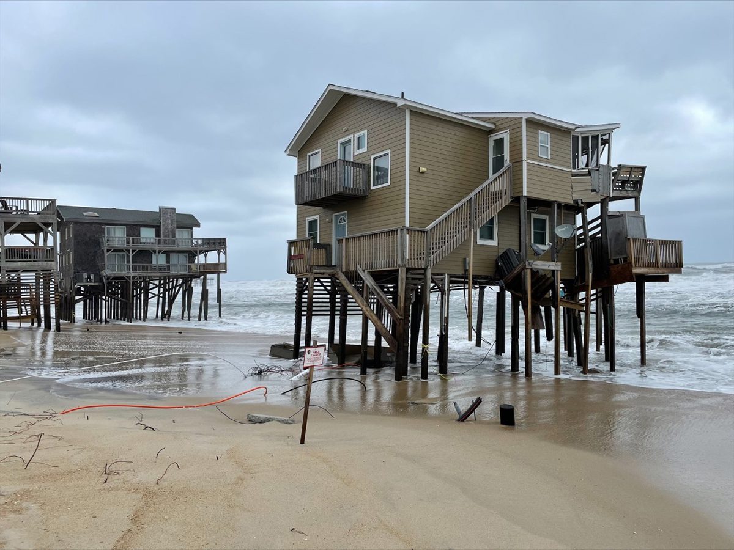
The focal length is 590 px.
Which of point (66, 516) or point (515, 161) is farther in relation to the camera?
point (515, 161)

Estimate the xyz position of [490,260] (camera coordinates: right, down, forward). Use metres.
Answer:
(3.91, -0.47, 18.64)

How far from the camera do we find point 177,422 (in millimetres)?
9508

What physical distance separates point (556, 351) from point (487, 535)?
13.4 metres

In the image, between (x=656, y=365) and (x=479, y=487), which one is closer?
(x=479, y=487)

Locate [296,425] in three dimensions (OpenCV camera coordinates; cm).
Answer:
(-112, 238, 934)

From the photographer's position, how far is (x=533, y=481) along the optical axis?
273 inches

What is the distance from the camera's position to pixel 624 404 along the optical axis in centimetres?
1260

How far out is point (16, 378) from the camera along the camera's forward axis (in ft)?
46.2

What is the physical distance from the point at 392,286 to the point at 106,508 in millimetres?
15931

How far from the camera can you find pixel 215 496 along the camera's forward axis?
218 inches

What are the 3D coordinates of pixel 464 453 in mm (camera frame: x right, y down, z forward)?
(1308, 2390, 7910)

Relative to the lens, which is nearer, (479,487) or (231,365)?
(479,487)

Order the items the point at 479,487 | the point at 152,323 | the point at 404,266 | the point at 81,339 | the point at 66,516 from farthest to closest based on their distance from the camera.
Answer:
1. the point at 152,323
2. the point at 81,339
3. the point at 404,266
4. the point at 479,487
5. the point at 66,516

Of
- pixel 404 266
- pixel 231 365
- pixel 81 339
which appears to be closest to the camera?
pixel 404 266

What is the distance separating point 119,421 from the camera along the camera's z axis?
30.7ft

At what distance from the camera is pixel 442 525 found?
5.35 m

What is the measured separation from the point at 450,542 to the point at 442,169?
14.2 metres

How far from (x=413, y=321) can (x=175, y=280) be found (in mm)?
35846

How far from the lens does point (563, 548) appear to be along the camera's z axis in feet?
16.9

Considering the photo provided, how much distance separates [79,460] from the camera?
21.4 feet

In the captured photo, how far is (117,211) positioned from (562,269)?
1707 inches

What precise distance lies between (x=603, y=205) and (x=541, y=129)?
3489mm
